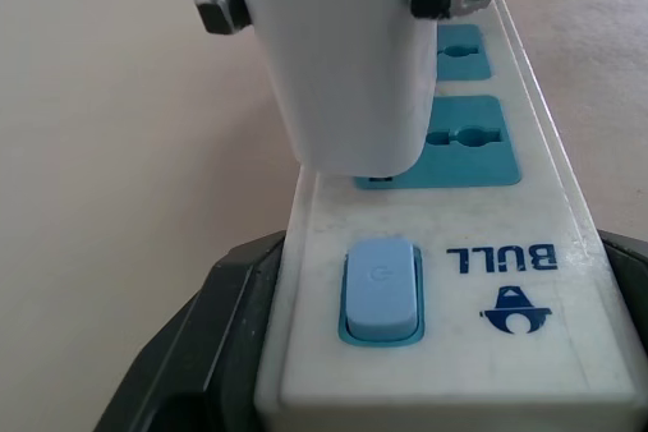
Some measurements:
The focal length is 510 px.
> Does moving the long power strip a short way to the right in the image take it farther from the pale blue switch?
yes
> If a laser pointer's dot moved from the pale blue switch to the long power strip on a screen displaying this picture, would it travel left or right?
right
